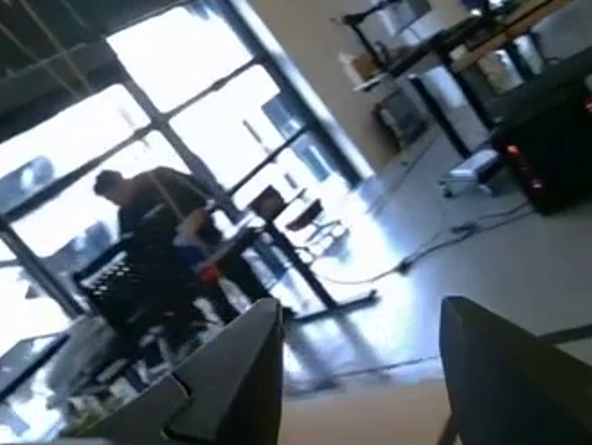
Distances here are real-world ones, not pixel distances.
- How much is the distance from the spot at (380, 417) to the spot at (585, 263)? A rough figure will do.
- 2.1m
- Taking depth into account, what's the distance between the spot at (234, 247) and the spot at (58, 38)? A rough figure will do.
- 2.3m
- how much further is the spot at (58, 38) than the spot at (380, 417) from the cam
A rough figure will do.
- 3.7m
